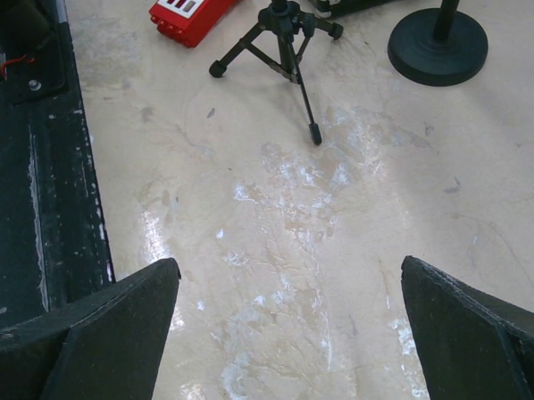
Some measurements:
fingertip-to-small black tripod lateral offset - Left: 10 millimetres.
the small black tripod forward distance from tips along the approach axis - 300 millimetres.
